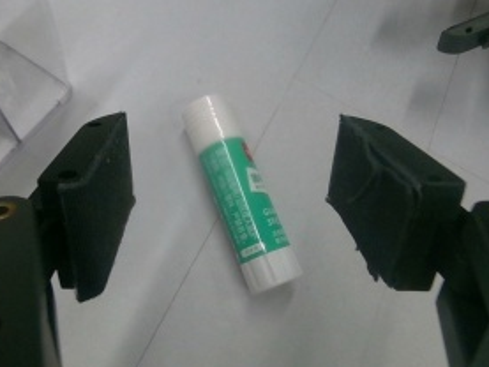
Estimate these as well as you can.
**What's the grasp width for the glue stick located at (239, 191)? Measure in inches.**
1.0

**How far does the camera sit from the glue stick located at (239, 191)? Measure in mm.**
175

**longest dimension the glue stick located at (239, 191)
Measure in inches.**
3.8

